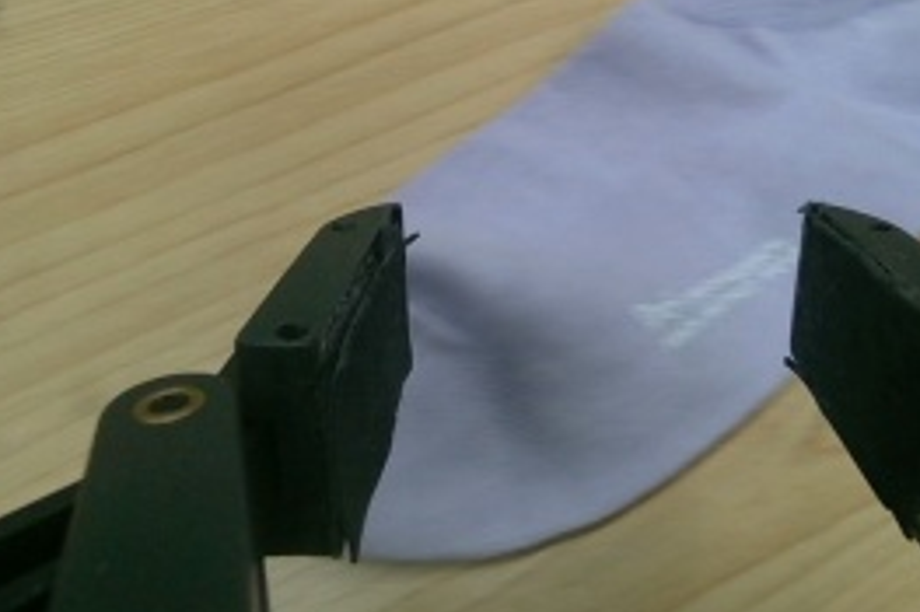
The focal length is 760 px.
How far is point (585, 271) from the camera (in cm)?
14.8
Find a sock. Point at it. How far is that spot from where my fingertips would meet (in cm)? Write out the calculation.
Where the fingertips would meet: pixel (589, 267), depth ≈ 11.4 cm
Sock: pixel (778, 85), depth ≈ 17.1 cm
Forward = object depth − fingertip depth = 17.1 − 11.4 = 5.7 cm
Right of the fingertips ≈ 4.7 cm
Down from the fingertips ≈ -3.7 cm
Distance = √(forward² + right² + down²) = √(5.7² + 4.7² + (-3.7)²) = 8.3 cm
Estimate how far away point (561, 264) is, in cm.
14.9
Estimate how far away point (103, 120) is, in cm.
16.4
